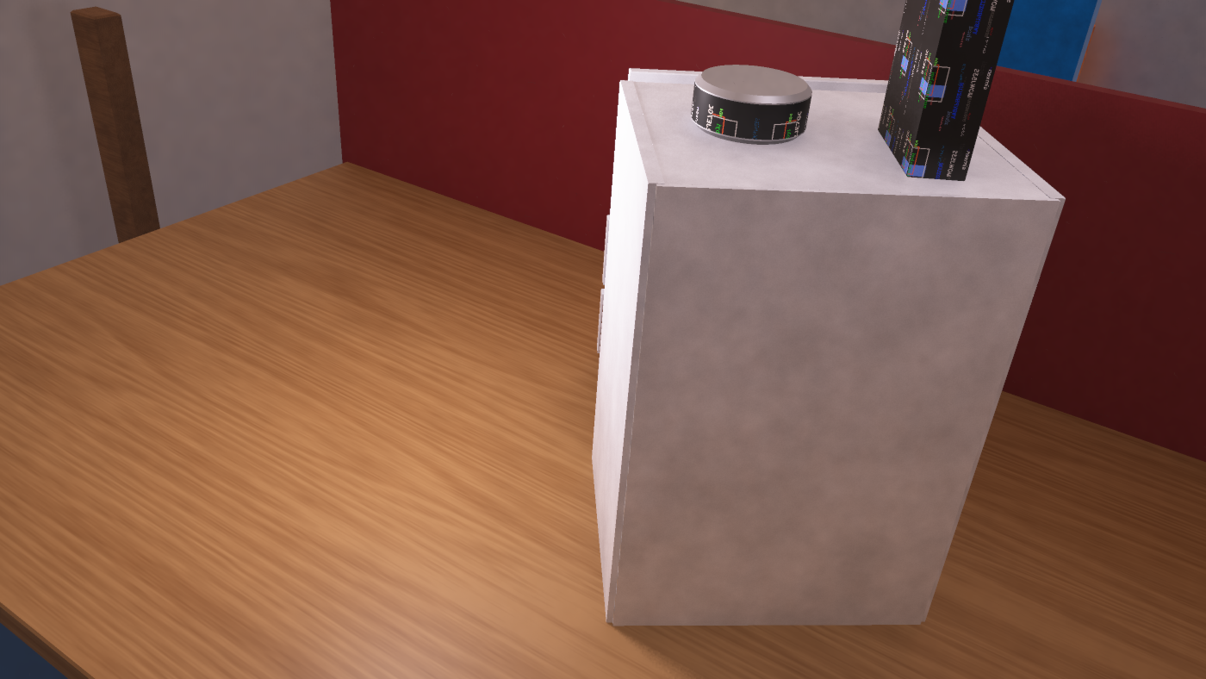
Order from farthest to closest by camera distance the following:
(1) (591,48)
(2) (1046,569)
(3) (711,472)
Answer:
(1) (591,48) → (2) (1046,569) → (3) (711,472)

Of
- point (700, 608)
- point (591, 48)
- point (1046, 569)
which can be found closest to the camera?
point (700, 608)

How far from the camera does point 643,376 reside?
0.686m

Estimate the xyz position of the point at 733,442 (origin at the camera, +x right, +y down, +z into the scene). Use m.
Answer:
(0.097, 0.076, 0.721)

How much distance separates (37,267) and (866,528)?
8.667ft

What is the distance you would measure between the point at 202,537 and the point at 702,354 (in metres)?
0.496

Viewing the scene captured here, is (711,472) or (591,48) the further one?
(591,48)

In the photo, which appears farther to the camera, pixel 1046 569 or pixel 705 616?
pixel 1046 569

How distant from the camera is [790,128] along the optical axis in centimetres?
68.9

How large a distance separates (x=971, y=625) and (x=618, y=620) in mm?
307

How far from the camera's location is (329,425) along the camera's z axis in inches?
40.30

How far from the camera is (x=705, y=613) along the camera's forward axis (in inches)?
32.01

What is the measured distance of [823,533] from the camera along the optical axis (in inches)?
30.51

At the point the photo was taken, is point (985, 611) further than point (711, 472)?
Yes

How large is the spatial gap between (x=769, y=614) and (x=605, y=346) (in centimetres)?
27.1

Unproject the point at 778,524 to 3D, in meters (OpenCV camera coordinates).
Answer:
(0.138, 0.145, 0.767)

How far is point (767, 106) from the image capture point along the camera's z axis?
0.673m

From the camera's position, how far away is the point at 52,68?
2.535 metres

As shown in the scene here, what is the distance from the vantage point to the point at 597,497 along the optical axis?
36.58 inches

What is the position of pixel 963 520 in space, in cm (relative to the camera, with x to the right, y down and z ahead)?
(35.5, 17.8, 96.0)

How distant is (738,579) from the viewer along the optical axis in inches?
31.31

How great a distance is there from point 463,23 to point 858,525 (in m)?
0.956

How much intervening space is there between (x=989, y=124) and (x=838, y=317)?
50.9 centimetres
